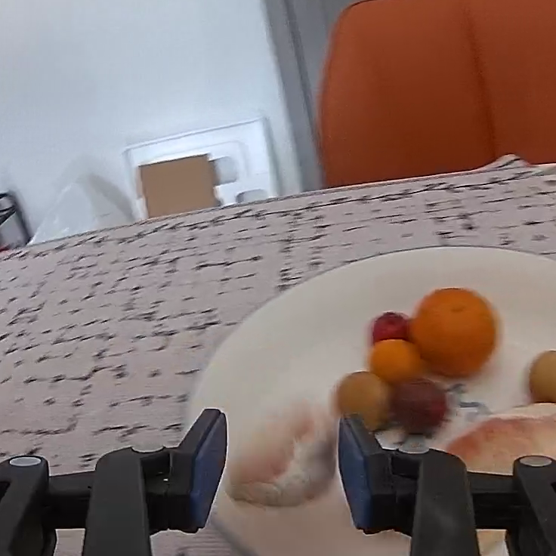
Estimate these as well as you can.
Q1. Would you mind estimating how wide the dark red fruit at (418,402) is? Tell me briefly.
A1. Close to 23 millimetres.

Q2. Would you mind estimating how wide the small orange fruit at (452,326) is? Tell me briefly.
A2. Close to 38 millimetres.

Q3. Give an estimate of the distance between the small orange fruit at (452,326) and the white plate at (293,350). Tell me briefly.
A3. About 76 millimetres, straight-line.

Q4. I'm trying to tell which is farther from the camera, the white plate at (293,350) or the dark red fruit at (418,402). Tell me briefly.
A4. the white plate

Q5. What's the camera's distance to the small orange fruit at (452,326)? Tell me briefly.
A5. Around 233 millimetres.

